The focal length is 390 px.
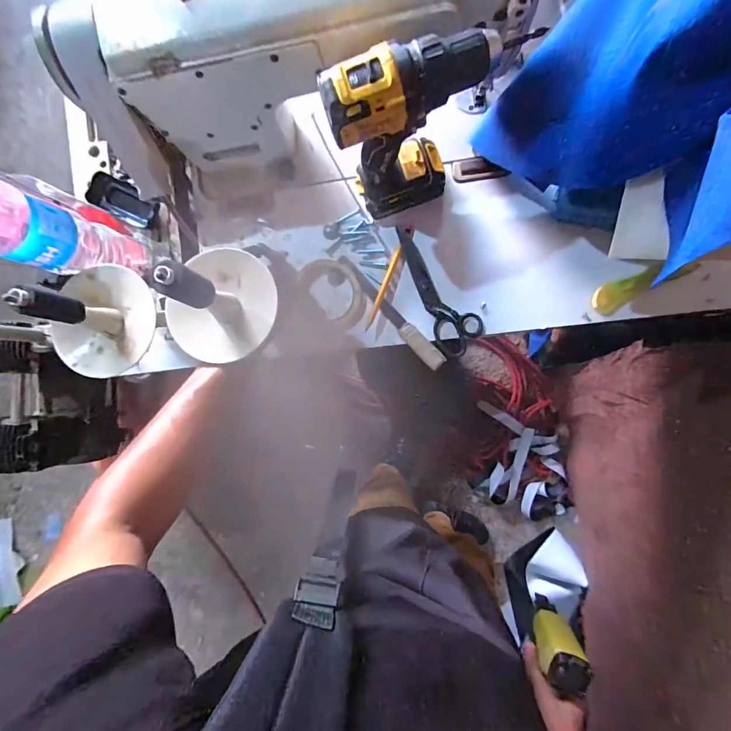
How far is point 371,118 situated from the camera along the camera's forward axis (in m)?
0.338

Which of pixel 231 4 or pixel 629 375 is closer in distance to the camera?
pixel 231 4

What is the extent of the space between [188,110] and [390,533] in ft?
1.691

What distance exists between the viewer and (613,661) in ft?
3.472

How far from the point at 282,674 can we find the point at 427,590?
21.8cm

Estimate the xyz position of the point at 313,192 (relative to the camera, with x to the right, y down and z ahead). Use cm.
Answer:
(-7.4, -24.7, 55.2)

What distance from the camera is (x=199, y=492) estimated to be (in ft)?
4.053

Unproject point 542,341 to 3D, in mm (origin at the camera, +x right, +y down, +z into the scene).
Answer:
(532, -73, 1156)

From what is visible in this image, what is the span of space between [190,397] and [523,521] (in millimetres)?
1187

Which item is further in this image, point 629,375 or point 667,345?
point 629,375

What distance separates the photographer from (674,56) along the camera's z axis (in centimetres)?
33.6

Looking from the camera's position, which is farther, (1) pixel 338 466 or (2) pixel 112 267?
(1) pixel 338 466

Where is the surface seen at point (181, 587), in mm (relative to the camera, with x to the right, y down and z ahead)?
(-614, 741, 1285)

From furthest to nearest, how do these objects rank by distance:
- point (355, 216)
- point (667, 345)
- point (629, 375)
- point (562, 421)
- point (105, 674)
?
point (562, 421)
point (629, 375)
point (667, 345)
point (355, 216)
point (105, 674)

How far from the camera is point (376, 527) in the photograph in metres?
0.414

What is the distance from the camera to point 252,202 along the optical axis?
0.565 metres

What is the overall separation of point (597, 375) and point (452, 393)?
1.365 ft

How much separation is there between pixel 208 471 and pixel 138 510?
3.312 feet

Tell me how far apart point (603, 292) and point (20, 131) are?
1991 millimetres

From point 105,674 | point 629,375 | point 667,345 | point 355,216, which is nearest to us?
point 105,674

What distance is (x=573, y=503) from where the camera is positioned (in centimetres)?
114.5

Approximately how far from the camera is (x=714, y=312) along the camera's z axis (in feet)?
1.827

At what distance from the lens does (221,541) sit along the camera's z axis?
1.291 m
